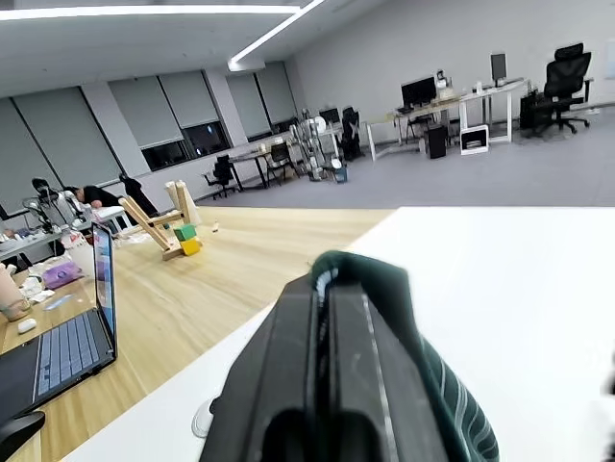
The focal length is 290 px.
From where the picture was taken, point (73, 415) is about 40.3 cm away.
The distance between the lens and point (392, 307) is 9.2 cm.
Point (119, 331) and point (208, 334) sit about 21.9 cm from each other.
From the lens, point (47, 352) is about 55.6 cm away.
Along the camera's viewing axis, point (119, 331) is 57.0 cm out.
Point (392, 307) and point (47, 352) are 73.3 cm apart.
